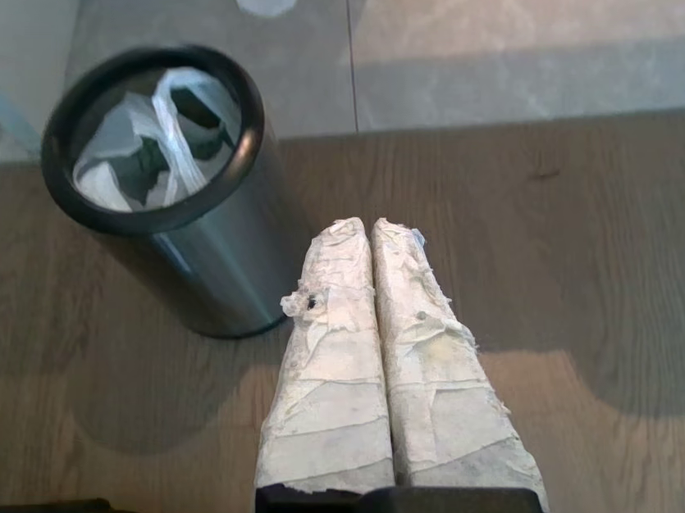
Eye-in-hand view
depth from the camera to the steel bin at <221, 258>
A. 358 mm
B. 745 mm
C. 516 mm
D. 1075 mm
C
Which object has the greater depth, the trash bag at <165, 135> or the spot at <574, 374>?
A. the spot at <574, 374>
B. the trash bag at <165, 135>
A
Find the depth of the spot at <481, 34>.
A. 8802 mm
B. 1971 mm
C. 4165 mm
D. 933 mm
D
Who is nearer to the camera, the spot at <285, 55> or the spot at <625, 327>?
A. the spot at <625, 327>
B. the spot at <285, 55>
A
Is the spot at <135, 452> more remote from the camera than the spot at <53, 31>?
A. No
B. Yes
A
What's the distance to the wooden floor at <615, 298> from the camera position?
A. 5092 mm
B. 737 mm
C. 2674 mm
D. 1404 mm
B
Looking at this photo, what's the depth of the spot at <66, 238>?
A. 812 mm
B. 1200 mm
A
